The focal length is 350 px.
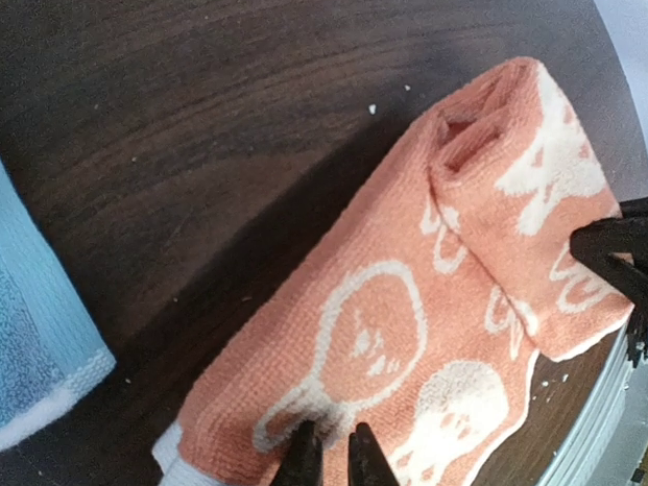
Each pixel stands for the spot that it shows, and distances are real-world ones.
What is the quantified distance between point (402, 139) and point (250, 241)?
56 millimetres

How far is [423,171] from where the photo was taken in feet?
0.335

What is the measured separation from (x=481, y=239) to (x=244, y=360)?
86 mm

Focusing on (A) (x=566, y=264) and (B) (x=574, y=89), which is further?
(B) (x=574, y=89)

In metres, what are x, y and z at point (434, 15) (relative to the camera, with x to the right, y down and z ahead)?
(0.051, -0.108, 0.137)

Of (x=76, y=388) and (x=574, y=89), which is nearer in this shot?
(x=76, y=388)

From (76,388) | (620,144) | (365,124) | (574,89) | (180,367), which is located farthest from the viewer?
(620,144)

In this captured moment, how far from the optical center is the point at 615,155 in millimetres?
249

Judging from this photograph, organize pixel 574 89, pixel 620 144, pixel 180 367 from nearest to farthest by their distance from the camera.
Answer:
pixel 180 367 → pixel 574 89 → pixel 620 144

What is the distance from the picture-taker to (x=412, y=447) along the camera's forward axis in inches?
4.10

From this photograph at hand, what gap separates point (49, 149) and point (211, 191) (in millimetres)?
49

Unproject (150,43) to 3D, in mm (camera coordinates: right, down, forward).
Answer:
(-52, -60, 85)

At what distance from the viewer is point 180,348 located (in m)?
0.089

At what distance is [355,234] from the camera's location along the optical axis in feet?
0.289

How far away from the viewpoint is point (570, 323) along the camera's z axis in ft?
0.420

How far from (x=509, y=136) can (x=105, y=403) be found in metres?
0.137

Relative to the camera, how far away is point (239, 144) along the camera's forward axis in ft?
0.321

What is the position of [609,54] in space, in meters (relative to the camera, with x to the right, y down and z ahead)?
(0.338, -0.230, 0.281)

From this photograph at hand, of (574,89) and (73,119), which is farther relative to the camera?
(574,89)

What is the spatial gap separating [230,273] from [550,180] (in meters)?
0.106

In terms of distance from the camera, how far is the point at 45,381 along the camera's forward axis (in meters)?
0.063

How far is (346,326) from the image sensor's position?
8.6 centimetres

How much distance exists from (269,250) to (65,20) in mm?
98
